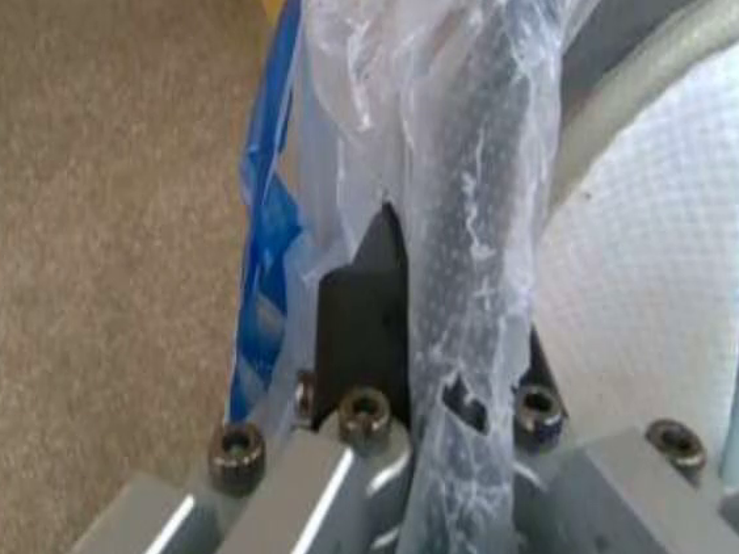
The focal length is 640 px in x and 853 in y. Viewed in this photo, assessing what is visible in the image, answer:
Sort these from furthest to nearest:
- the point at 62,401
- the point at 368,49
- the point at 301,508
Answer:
the point at 62,401 → the point at 368,49 → the point at 301,508

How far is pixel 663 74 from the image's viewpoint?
0.152 m

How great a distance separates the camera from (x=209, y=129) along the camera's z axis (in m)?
0.507

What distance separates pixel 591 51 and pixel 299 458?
0.114 meters

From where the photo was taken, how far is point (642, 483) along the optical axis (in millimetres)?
83

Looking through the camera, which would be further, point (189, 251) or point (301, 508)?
point (189, 251)

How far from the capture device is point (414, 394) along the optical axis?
0.101 meters

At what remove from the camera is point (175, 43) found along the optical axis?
0.534 metres

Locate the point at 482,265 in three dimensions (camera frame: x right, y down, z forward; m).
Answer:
(0.017, -0.001, 0.099)

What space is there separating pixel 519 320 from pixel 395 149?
0.128 ft

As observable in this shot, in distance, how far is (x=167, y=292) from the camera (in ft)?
1.459

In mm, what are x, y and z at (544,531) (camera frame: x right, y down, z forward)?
(26, 28, 97)

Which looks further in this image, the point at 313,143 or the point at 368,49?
the point at 313,143

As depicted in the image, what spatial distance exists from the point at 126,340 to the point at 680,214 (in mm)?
360

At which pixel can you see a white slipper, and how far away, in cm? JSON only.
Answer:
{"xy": [660, 231], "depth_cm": 16.3}

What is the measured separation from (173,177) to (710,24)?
40.4cm

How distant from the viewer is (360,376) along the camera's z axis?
0.107 meters

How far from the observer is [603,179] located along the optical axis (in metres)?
0.159
